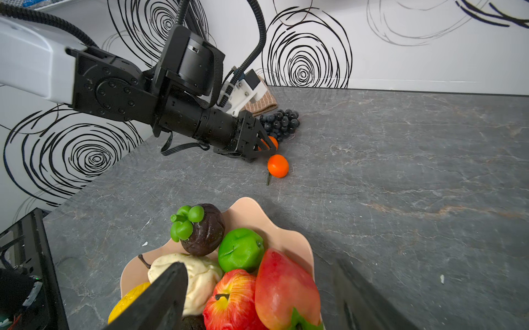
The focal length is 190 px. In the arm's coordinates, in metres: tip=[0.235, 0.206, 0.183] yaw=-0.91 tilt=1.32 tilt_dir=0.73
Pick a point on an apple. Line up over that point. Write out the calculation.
Apple: at (230, 313)
Spot straight below the gripper: (283, 309)
Offset right in the image ≈ -0.053 m
Offset up in the image ≈ 0.005 m (measured in the arm's xy plane; from this camera angle, the point appears below the landing spot)
Image right, in the arm's axes = (cos(yaw), sin(yaw)) = (cos(-0.91), sin(-0.91)) = (0.614, -0.790)
Image up, in the arm's axes = (-sin(yaw), cos(yaw)) = (0.790, 0.614)
Move = offset right · image right + offset up · image up = -0.053 · (0.614, -0.790) + 0.005 · (0.790, 0.614) = (-0.029, 0.045) m
Goal = tip + move = (0.235, 0.206) + (-0.029, 0.045) = (0.206, 0.251) m
Distance to move = √((-0.029)² + 0.045²) = 0.054 m
Lined up already (within 0.02 m)? 0.054 ≥ 0.02, so no
